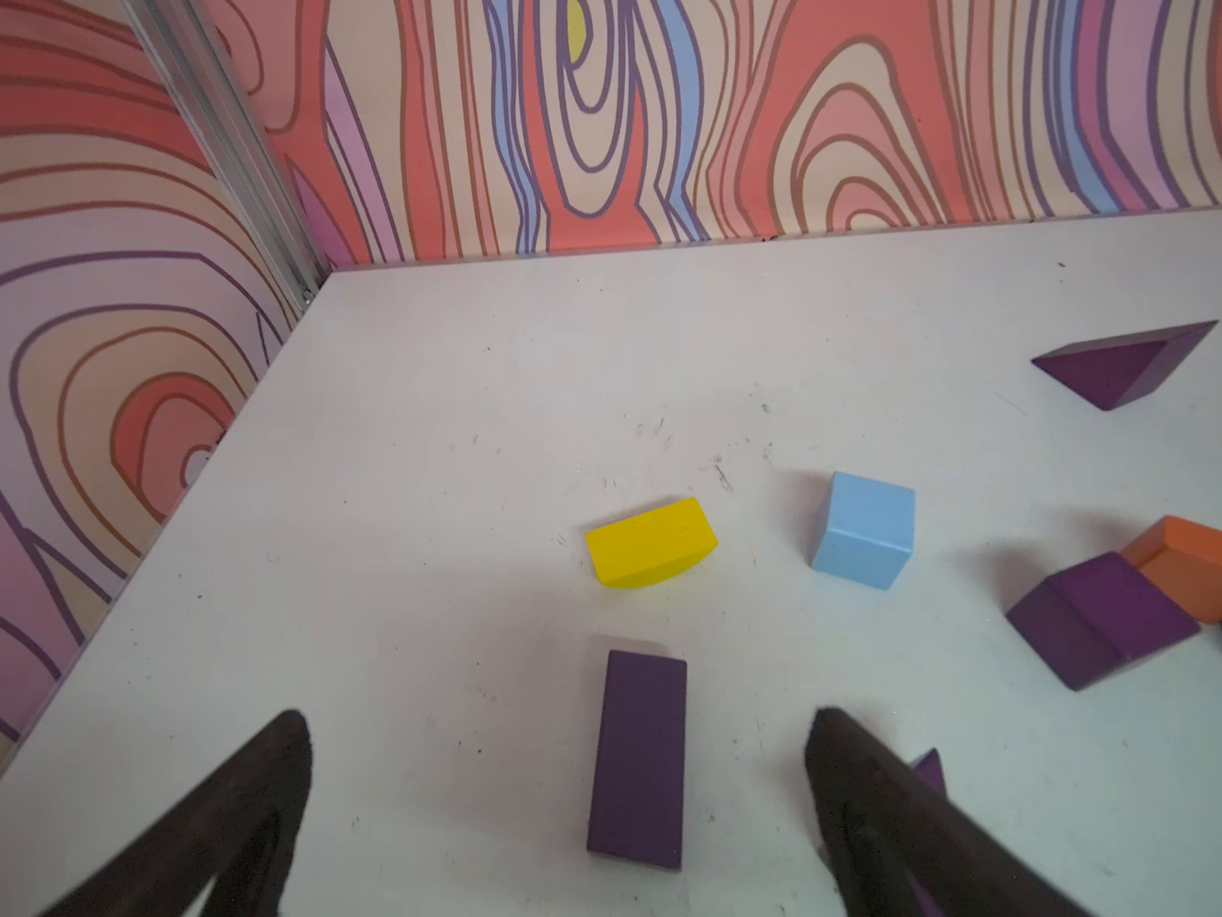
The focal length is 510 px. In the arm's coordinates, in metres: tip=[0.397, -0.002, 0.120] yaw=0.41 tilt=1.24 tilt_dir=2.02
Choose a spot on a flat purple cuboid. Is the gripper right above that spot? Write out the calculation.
Flat purple cuboid: at (637, 757)
Where the gripper would land: (592, 841)
Offset right in the picture ≈ 0.017 m
Offset up in the picture ≈ 0.022 m
Picture right, in the arm's axes = (cos(yaw), sin(yaw)) = (cos(0.41), sin(0.41)) = (0.917, 0.399)
Picture up, in the arm's axes = (-sin(yaw), cos(yaw)) = (-0.399, 0.917)
Move = offset right × picture right + offset up × picture up = 0.017 × (0.917, 0.399) + 0.022 × (-0.399, 0.917) = (0.007, 0.027) m
New position = tip + move = (0.397, -0.002) + (0.007, 0.027) = (0.404, 0.025) m
Distance to move = √(0.007² + 0.027²) = 0.028 m
Lined up (within 0.02 m)? 0.028 ≥ 0.02, so no
